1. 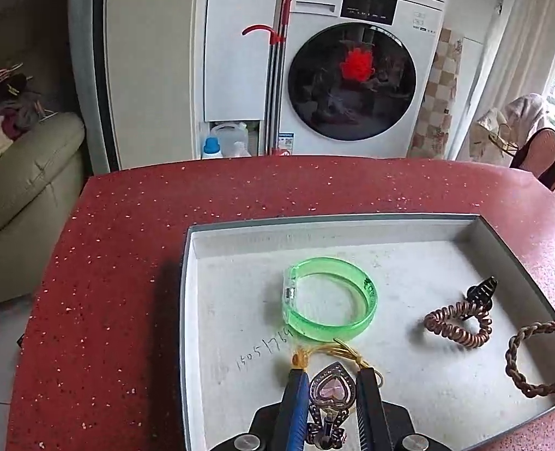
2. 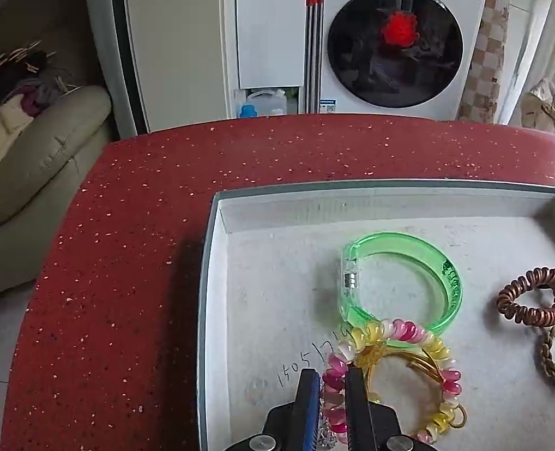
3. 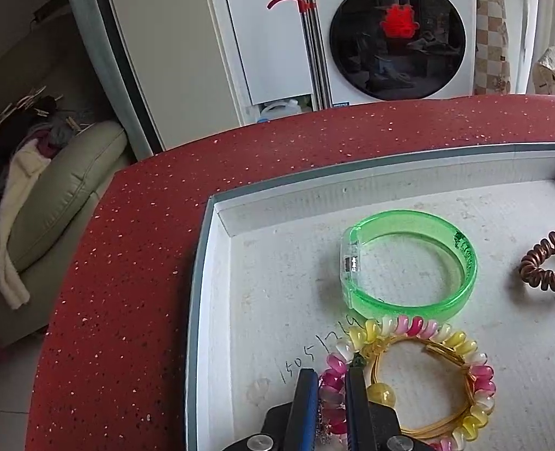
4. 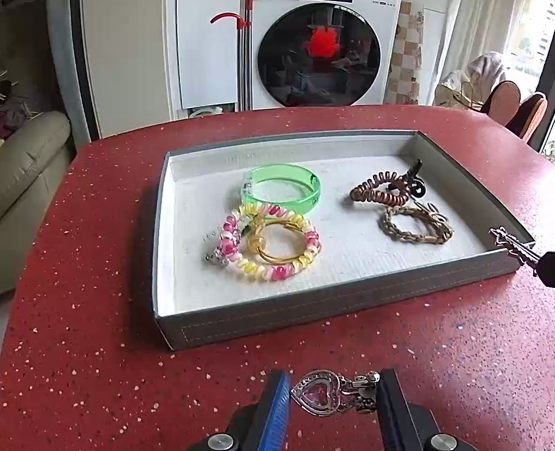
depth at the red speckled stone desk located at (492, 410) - 15.0 centimeters
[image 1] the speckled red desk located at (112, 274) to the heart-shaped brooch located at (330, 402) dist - 24.6 centimeters
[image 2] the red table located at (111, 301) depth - 20.5 centimeters
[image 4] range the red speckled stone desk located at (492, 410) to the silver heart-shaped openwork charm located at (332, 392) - 12.5 centimeters
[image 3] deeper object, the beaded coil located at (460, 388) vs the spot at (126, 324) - the spot at (126, 324)
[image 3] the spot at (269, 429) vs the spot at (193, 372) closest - the spot at (269, 429)
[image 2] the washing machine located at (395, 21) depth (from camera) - 96.8 centimeters
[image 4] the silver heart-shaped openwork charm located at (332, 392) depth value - 11.4 centimeters
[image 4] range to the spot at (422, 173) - 36.1 centimeters
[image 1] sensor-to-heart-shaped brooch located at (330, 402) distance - 10.8 centimeters
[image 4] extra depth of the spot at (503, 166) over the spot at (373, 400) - 29.5 centimeters
